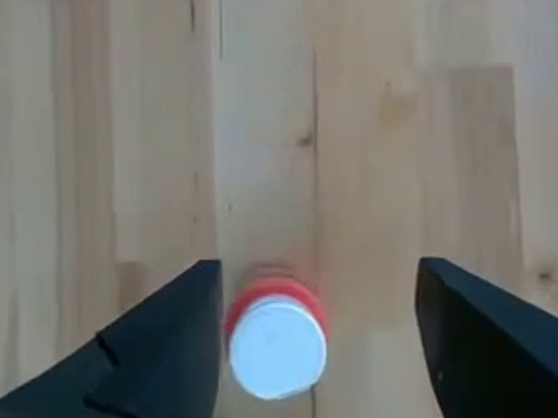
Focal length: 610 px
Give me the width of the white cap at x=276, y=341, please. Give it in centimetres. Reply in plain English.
The estimated width of the white cap at x=276, y=341 is 2.7 centimetres.
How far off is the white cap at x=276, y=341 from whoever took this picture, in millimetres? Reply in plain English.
Along the camera's viewing axis, the white cap at x=276, y=341 is 168 millimetres out.
